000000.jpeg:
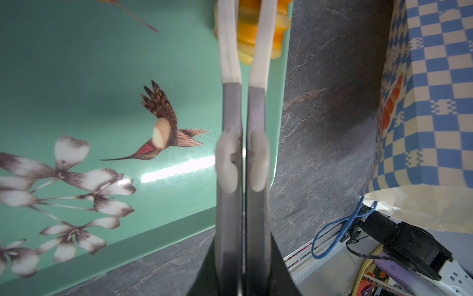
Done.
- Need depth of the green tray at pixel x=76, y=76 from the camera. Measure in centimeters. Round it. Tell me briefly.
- Roughly 10 cm.
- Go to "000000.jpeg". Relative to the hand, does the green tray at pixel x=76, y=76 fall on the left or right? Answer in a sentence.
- I'm going with left.
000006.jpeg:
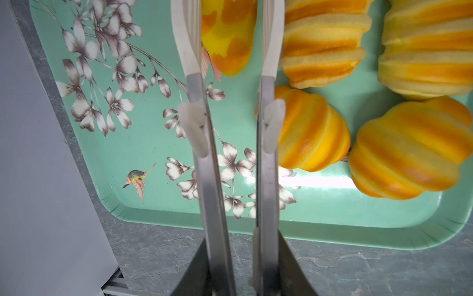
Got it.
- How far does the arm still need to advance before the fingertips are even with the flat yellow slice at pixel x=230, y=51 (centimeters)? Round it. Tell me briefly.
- Roughly 10 cm ahead of the tips.
